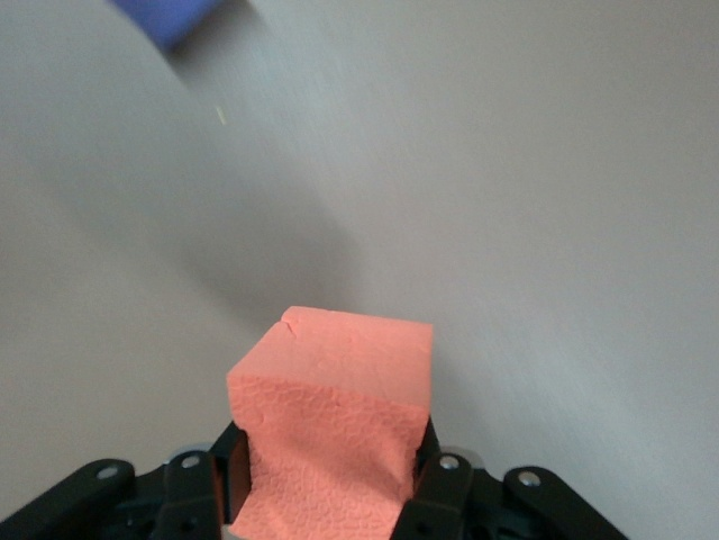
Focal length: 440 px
- Which of pixel <594, 147> and the salmon-orange foam cube at <337, 394> is the camera farther from?
Options: the salmon-orange foam cube at <337, 394> | pixel <594, 147>
- pixel <594, 147>
- In this picture, how far from the camera is pixel <194, 164>?
Options: 26 cm | 12 cm
- 26 cm
- Could you estimate how far pixel <192, 204> is from the camera?
Options: 50 cm | 26 cm
- 26 cm
- Estimate depth: pixel <625, 69>.
Options: 14 cm | 24 cm
- 24 cm
- Tell me the distance from the viewpoint to pixel <240, 25>.
Options: 7 cm | 13 cm | 25 cm | 47 cm
- 25 cm
